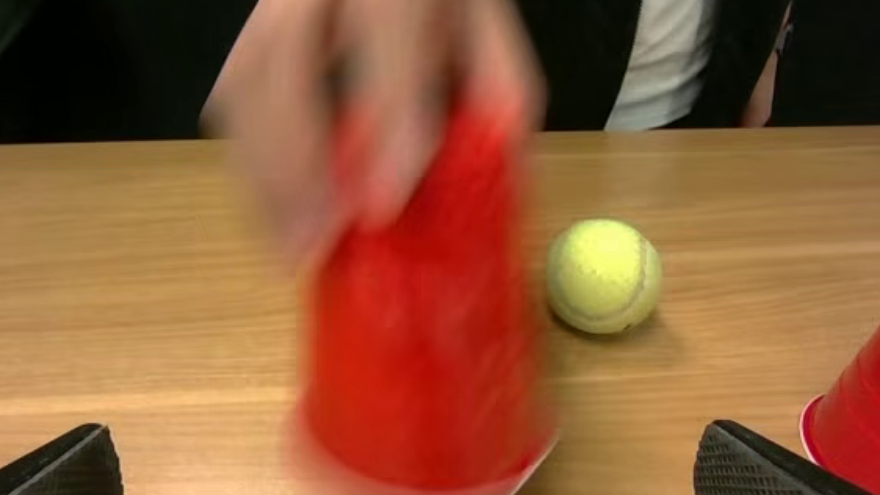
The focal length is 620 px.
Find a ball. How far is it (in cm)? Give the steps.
Position in the image: (603, 276)
Edge pixels: (603, 218), (603, 336)
Size in pixels = 336 - 218 = 118 px
Real size ≈ 6.4 cm
Depth = focal length × real size / size in pixels = 620 × 6.4 / 118 = 33.6 cm
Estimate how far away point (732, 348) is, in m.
0.34
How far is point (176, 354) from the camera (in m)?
0.33
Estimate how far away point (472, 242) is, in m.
0.18
